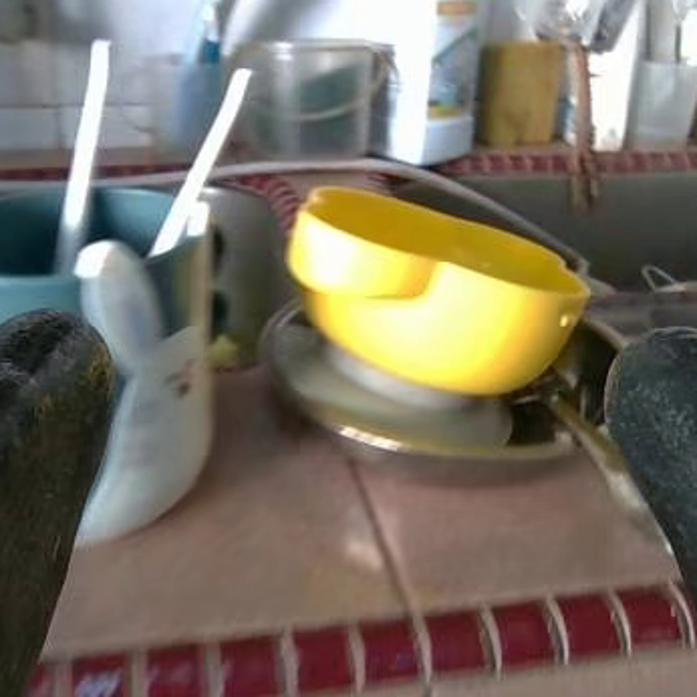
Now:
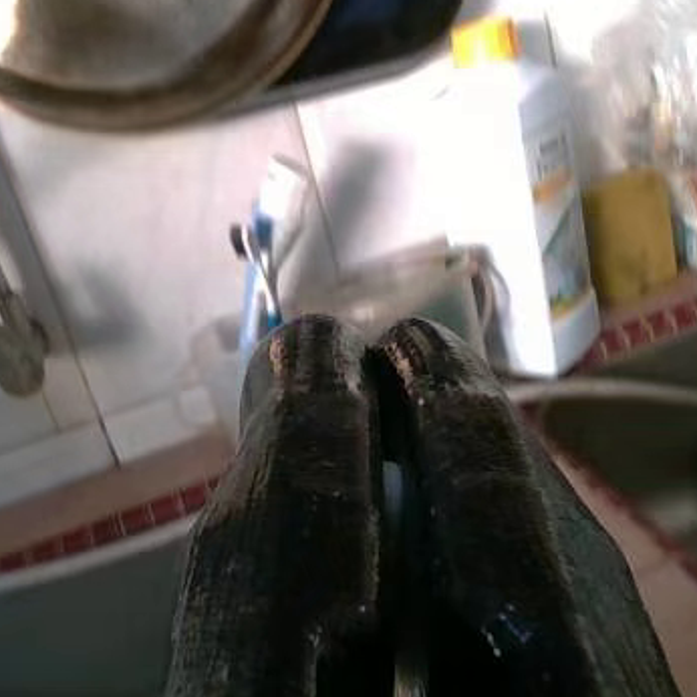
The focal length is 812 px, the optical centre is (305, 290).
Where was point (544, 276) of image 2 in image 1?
[430, 80]
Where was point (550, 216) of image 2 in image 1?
[447, 31]
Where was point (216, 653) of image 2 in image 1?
on the gripper
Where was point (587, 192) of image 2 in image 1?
[493, 43]
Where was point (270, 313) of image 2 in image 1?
[211, 42]
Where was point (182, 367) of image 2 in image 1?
[134, 82]
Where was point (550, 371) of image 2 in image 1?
[416, 160]
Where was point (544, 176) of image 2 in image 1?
out of view
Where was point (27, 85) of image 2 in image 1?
out of view
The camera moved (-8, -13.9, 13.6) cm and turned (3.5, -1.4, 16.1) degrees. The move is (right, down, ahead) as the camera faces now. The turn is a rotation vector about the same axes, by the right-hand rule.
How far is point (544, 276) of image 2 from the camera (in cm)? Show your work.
Match in image 1: (430, 80)
Lens distortion: small
Without the rotation = (430, 80) rotated by (-3.5, 1.4, -16.1) degrees = (392, 102)
Disparity in y = 102 − 276 = -174 px
Pixels from centre = 102 − 290 = -188 px
Depth = (focal length × move down − pixels from centre × move ahead) ÷ disparity = (812 × (-13.9) − (-188) × 13.6) ÷ (-174) = (-11286.8 − (-2556.8)) ÷ (-174) = -8730 ÷ (-174) = 50.2 cm
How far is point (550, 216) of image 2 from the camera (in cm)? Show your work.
Match in image 1: (447, 31)
Lens distortion: small
Without the rotation = (447, 31) rotated by (-3.5, 1.4, -16.1) degrees = (395, 52)
Disparity in y = 52 − 216 = -164 px
Pixels from centre = 52 − 290 = -238 px
Depth = (focal length × move down − pixels from centre × move ahead) ÷ disparity = (812 × (-13.9) − (-238) × 13.6) ÷ (-164) = (-11286.8 − (-3236.8)) ÷ (-164) = -8050 ÷ (-164) = 49.1 cm
